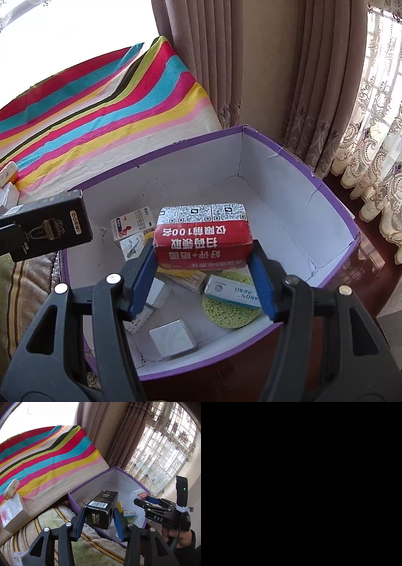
Between the striped green rug at pixel column 56, row 521 and the spot at column 109, row 433, how far is it, in inches? No need to be exact.

approx. 37 inches

Between the striped cloth at pixel column 44, row 454 and the open purple box at pixel column 93, row 480, how far is it, in inches? No need to be exact.

approx. 12 inches

Between the black DORMI box at pixel column 102, row 502 and the spot at column 120, row 498, how far is it, in inches? No need to be exact.

approx. 12 inches

Between the spot at column 87, row 493 and the spot at column 67, row 437, how far is it, in inches? No need to be exact.

approx. 15 inches

Between the spot at column 138, row 478 and the spot at column 78, row 478, how far is it, in inches? No need to be exact.

approx. 39 inches

how far past the open purple box at pixel column 93, row 480 is the spot at column 109, row 433, depth-wise
Answer in inches. No need to be exact.

approx. 17 inches

